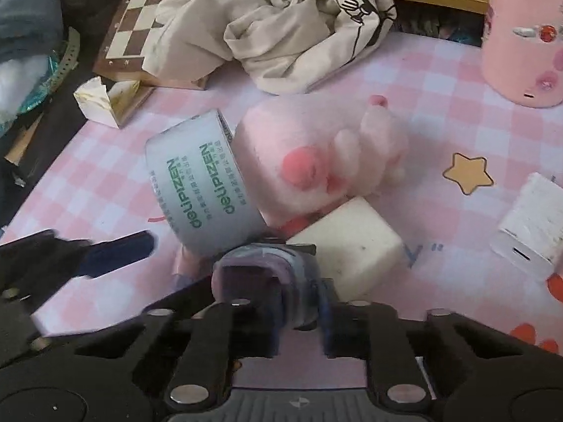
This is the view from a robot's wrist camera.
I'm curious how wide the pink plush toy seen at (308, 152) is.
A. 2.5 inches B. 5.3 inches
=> A
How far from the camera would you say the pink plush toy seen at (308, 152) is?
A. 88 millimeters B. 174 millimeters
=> B
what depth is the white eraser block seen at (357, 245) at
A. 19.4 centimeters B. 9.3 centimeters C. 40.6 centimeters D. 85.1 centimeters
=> A
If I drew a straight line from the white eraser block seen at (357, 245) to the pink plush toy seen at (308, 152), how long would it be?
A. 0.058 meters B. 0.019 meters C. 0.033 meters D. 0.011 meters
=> A
